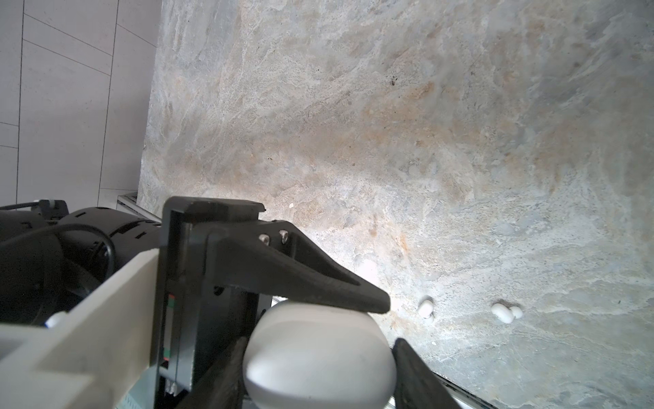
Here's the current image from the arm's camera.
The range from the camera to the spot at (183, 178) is 48.4 cm.
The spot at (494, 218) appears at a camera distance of 26.6 cm.
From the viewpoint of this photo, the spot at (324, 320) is 8.8 cm away.
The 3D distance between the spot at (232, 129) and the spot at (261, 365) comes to 41.8 cm.
